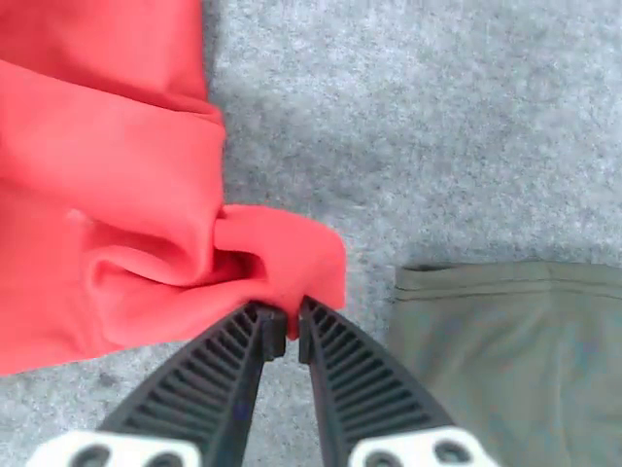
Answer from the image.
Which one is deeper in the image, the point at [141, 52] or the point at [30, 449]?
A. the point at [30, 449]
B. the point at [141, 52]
A
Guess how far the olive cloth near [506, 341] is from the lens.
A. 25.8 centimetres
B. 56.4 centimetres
A
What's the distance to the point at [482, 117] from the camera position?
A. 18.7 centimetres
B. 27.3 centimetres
B
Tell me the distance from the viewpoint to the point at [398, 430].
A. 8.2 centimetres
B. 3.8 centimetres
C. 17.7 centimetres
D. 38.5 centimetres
A
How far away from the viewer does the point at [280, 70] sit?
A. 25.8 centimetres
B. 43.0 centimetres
A
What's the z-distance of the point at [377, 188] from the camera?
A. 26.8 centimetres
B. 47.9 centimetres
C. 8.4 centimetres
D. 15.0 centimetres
A
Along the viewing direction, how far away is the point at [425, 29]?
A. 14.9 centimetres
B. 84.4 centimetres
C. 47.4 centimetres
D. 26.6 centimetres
D
